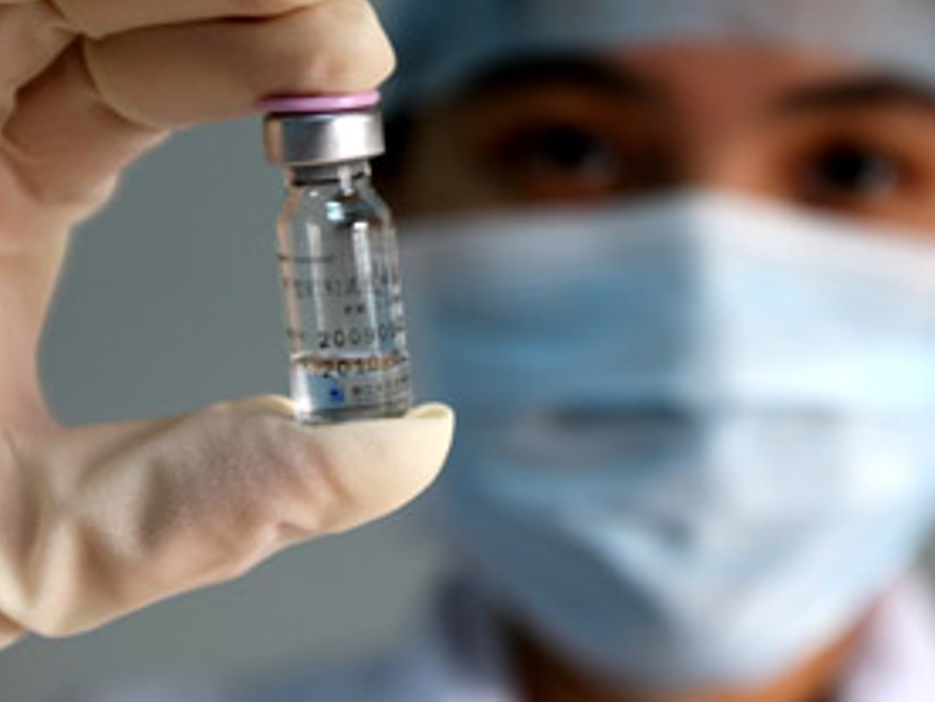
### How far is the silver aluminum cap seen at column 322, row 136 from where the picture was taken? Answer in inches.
9.5 inches

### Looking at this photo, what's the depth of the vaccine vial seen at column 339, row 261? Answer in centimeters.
25.5 centimeters

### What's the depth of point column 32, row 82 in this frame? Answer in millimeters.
265 millimeters

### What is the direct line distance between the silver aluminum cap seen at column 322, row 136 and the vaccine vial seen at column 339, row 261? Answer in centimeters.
2.0 centimeters

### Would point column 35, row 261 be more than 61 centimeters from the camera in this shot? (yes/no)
no

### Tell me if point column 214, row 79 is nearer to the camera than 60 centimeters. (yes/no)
yes

